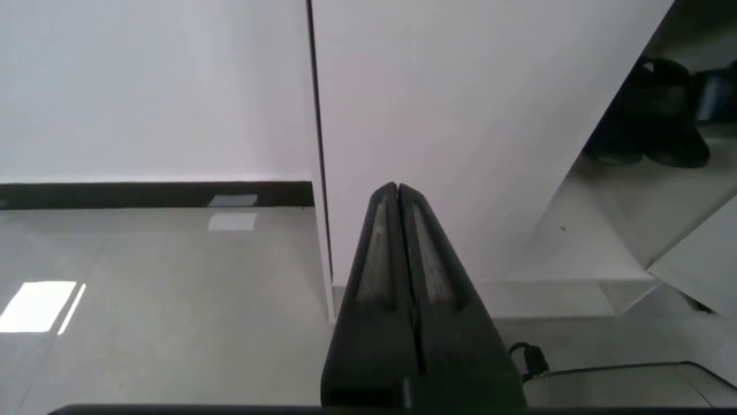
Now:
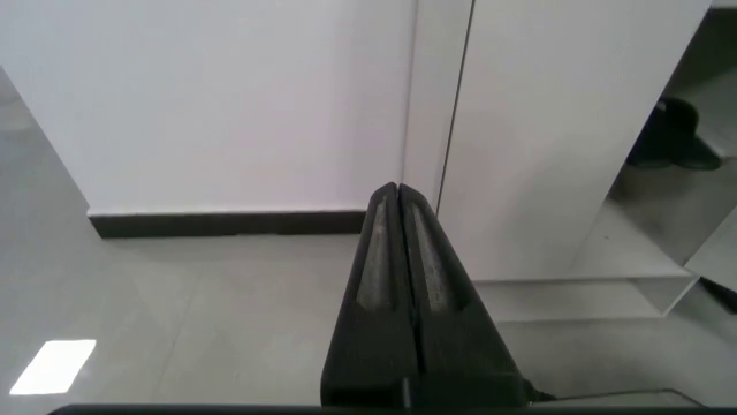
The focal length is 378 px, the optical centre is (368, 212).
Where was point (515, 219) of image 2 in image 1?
[437, 211]
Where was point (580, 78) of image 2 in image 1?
[495, 35]
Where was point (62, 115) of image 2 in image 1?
out of view
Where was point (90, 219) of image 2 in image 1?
out of view
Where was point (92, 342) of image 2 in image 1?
out of view
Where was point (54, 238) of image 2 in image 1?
out of view
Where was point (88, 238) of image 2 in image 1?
out of view
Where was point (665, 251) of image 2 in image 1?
[626, 250]
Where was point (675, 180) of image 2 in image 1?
[646, 168]
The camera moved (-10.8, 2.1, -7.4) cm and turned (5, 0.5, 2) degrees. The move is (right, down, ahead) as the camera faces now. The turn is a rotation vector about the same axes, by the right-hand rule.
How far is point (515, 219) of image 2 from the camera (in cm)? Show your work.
Match in image 1: (437, 211)
Lens distortion: small
With the camera's turn undone = (437, 211) rotated by (-5, -0.5, -2) degrees = (434, 242)
Shift in x = 434 − 515 = -81 px
Pixels from centre = 434 − 368 = 66 px
Depth = (focal length × move right − pixels from centre × move ahead) / shift = (378 × (-10.8) − 66 × (-7.4)) / (-81) = (-4082.4 − (-488.4)) / (-81) = -3594 / (-81) = 44.4 cm
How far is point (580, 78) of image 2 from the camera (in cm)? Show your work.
Match in image 1: (495, 35)
Lens distortion: small
With the camera's turn undone = (495, 35) rotated by (-5, -0.5, -2) degrees = (481, 70)
Shift in x = 481 − 580 = -99 px
Pixels from centre = 481 − 368 = 113 px
Depth = (focal length × move right − pixels from centre × move ahead) / shift = (378 × (-10.8) − 113 × (-7.4)) / (-99) = (-4082.4 − (-836.2)) / (-99) = -3246.2 / (-99) = 32.8 cm
